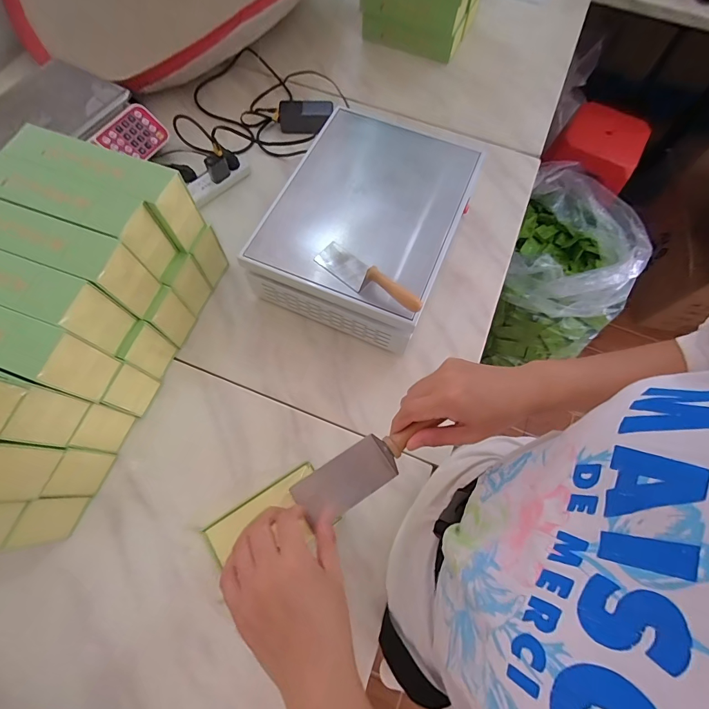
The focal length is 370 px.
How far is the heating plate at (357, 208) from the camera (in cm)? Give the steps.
Edge pixels: (406, 126), (319, 323)
True span ~ 41.1 cm
Span in the image = sqrt((406 - 319)**2 + (323 - 126)**2) = 215 px
Depth = focal length * true span / span in the image = 370 * 41.1 / 215 = 70.7 cm
